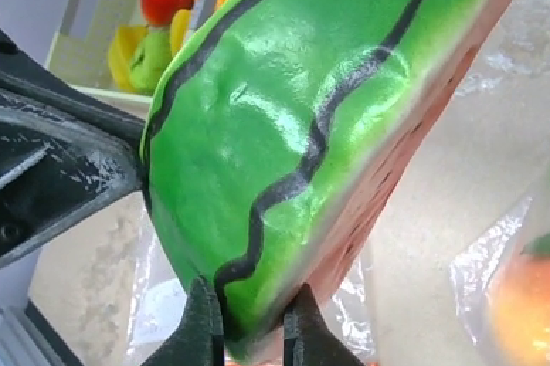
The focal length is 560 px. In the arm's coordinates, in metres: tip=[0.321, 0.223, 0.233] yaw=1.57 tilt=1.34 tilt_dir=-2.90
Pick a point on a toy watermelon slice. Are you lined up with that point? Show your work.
Toy watermelon slice: at (294, 111)
Where the gripper would land, going straight down: (256, 292)
Gap right in the picture ≈ 0.043 m
Gap up in the picture ≈ 0.023 m
Picture right, in the arm's axes = (cos(yaw), sin(yaw)) = (cos(1.57), sin(1.57)) = (0.001, 1.000)
Picture up, in the arm's axes = (-sin(yaw), cos(yaw)) = (-1.000, 0.001)
Move = gap right × picture right + gap up × picture up = 0.043 × (0.001, 1.000) + 0.023 × (-1.000, 0.001) = (-0.023, 0.043) m
Target = tip + move = (0.321, 0.223) + (-0.023, 0.043) = (0.298, 0.266) m
Length of the move = √((-0.023)² + 0.043²) = 0.049 m
Lined up (within 0.02 m)? 0.049 ≥ 0.02, so no
